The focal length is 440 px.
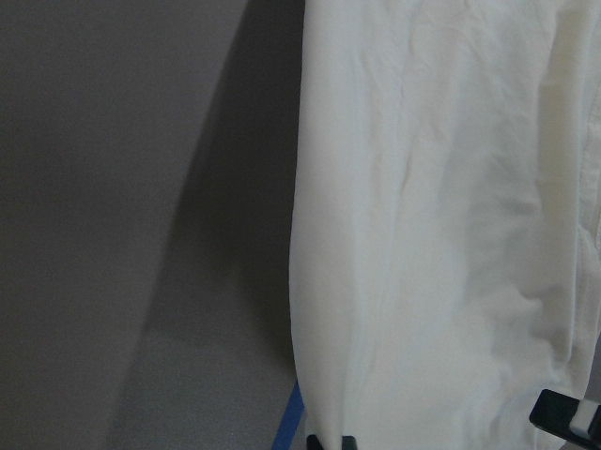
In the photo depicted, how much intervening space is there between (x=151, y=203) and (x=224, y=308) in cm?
6.2

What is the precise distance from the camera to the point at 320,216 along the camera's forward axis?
15.5cm

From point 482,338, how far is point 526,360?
39 mm

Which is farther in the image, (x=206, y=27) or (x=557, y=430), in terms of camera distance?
(x=557, y=430)

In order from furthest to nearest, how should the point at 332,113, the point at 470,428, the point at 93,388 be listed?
the point at 470,428 → the point at 93,388 → the point at 332,113

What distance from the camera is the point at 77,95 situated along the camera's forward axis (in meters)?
0.192

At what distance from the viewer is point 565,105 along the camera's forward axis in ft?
0.979

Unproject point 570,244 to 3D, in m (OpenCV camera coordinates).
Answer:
(0.178, 0.011, 0.288)

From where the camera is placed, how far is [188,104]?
209mm

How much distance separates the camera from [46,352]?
18.6cm

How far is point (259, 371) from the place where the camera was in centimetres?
22.2

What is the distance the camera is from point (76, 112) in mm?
191

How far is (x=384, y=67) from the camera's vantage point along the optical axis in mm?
241

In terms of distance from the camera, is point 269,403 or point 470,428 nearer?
point 269,403

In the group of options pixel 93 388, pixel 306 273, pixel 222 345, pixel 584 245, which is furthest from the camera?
pixel 584 245

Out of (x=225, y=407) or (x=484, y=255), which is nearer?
(x=225, y=407)

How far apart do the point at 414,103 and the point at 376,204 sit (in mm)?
70

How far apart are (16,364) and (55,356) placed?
0.015 metres

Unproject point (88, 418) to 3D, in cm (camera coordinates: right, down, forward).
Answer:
(-9.4, 8.4, 19.2)

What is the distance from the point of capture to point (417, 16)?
0.827 ft

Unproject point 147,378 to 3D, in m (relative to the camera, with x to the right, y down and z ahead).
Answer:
(-0.071, 0.070, 0.202)

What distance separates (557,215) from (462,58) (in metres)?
0.122

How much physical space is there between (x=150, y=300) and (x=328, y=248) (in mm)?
97
